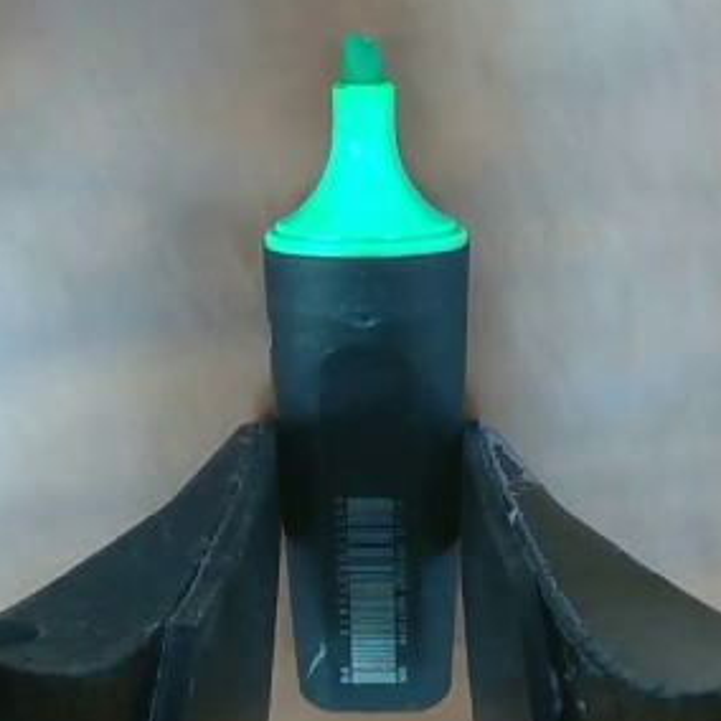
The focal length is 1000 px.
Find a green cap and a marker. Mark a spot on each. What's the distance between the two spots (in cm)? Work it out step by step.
Green cap: pixel (364, 211), depth ≈ 12.7 cm
Marker: pixel (364, 262), depth ≈ 12.7 cm
Gap in the image plane ≈ 0.6 cm
Depth gap = 12.7 - 12.7 = 0.0 cm
Total distance = √(gap in the image plane² + depth gap²) = √(0.6² + 0.0²) = 0.6 cm
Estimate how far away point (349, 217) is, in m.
0.13
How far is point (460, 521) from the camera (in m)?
0.14
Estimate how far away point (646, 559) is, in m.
0.16
